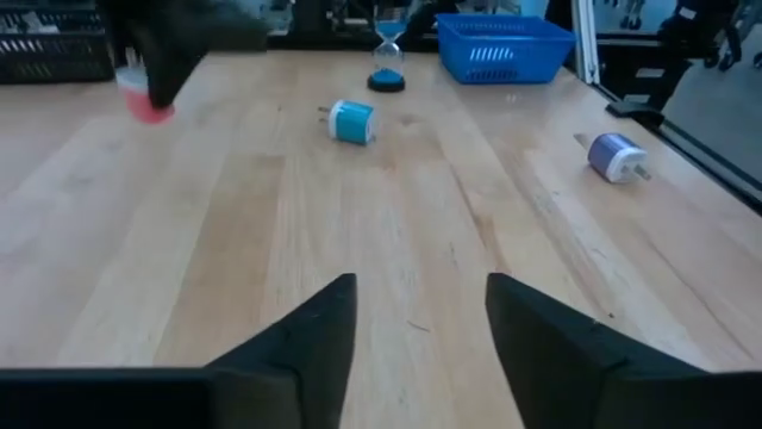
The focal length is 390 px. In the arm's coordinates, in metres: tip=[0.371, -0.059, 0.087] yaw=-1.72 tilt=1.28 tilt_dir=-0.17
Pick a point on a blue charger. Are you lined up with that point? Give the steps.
Blue charger: pixel (351, 122)
Going straight down, the gripper lands: below the image
Offset right in the image: about -0.035 m
Offset up in the image: about 0.242 m
Image right, in the arm's axes = (cos(yaw), sin(yaw)) = (cos(-1.72), sin(-1.72)) = (-0.149, -0.989)
Image up, in the arm's axes = (-sin(yaw), cos(yaw)) = (0.989, -0.149)
Move = offset right * image right + offset up * image up = -0.035 * (-0.149, -0.989) + 0.242 * (0.989, -0.149) = (0.245, -0.001) m
New position = tip + move = (0.371, -0.059) + (0.245, -0.001) = (0.616, -0.060) m
Distance to move = sqrt(0.245^2 + (-0.001)^2) = 0.245 m
Lined up (within 0.02 m)? 0.245 >= 0.02, so no
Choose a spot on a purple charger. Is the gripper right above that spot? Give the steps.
Purple charger: pixel (616, 155)
Going straight down, the gripper lands: below the image
Offset right in the image: about 0.182 m
Offset up in the image: about 0.203 m
Image right, in the arm's axes = (cos(yaw), sin(yaw)) = (cos(-1.72), sin(-1.72)) = (-0.149, -0.989)
Image up, in the arm's axes = (-sin(yaw), cos(yaw)) = (0.989, -0.149)
Move = offset right * image right + offset up * image up = 0.182 * (-0.149, -0.989) + 0.203 * (0.989, -0.149) = (0.174, -0.210) m
New position = tip + move = (0.371, -0.059) + (0.174, -0.210) = (0.545, -0.269) m
Distance to move = sqrt(0.174^2 + (-0.210)^2) = 0.273 m
Lined up (within 0.02 m)? 0.273 >= 0.02, so no
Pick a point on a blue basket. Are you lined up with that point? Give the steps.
Blue basket: pixel (504, 48)
Going straight down, the gripper lands: below the image
Offset right in the image: about 0.132 m
Offset up in the image: about 0.401 m
Image right, in the arm's axes = (cos(yaw), sin(yaw)) = (cos(-1.72), sin(-1.72)) = (-0.149, -0.989)
Image up, in the arm's axes = (-sin(yaw), cos(yaw)) = (0.989, -0.149)
Move = offset right * image right + offset up * image up = 0.132 * (-0.149, -0.989) + 0.401 * (0.989, -0.149) = (0.377, -0.190) m
New position = tip + move = (0.371, -0.059) + (0.377, -0.190) = (0.748, -0.249) m
Distance to move = sqrt(0.377^2 + (-0.190)^2) = 0.422 m
Lined up (within 0.02 m)? 0.422 >= 0.02, so no
